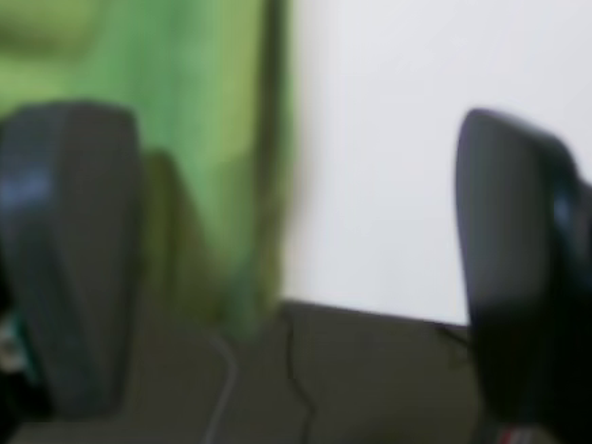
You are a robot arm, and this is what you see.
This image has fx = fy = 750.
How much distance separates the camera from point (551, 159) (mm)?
83 millimeters
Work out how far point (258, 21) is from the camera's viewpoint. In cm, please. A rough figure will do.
14 centimeters
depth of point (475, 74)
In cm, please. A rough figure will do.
16 centimeters
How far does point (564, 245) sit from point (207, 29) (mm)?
77 millimeters
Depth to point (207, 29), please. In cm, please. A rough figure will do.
13 centimeters
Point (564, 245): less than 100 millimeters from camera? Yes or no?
Yes
